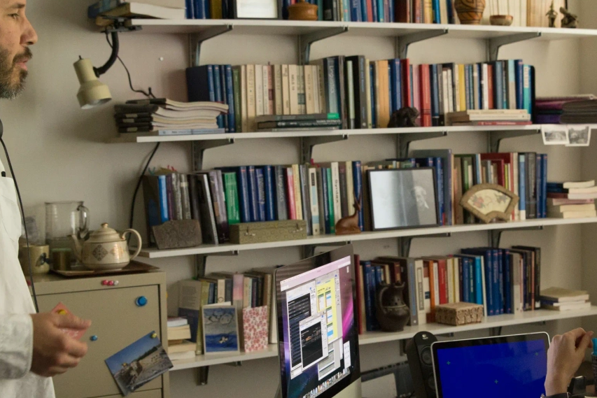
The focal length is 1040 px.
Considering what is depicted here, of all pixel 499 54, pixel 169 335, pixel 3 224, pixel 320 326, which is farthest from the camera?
pixel 499 54

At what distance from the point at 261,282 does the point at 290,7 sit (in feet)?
3.29

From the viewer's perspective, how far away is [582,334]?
2331mm

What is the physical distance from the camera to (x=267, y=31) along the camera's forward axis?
155 inches

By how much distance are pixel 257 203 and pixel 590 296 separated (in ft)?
5.49

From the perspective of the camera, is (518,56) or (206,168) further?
(518,56)

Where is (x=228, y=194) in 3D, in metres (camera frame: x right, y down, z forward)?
(-0.25, -0.02, 3.75)

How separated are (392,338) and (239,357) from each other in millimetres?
621

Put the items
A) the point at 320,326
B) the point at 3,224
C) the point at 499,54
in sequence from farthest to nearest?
the point at 499,54
the point at 320,326
the point at 3,224

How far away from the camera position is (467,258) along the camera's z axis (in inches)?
166

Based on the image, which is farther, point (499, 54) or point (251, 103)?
point (499, 54)

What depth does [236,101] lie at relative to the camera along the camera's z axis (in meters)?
3.78

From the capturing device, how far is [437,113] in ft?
13.8

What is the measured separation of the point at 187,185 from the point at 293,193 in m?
0.41

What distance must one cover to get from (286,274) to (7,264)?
78 centimetres

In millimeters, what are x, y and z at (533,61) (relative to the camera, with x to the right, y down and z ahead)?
(1051, -619, 4583)

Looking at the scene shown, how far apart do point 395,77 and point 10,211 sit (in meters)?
2.28

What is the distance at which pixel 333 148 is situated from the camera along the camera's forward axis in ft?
13.5

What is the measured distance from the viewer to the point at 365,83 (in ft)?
13.1

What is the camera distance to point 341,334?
8.29 feet

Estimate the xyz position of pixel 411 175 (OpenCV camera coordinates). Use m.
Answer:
(0.45, -0.09, 4.08)

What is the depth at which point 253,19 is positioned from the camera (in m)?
3.67

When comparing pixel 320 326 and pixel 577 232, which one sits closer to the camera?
pixel 320 326
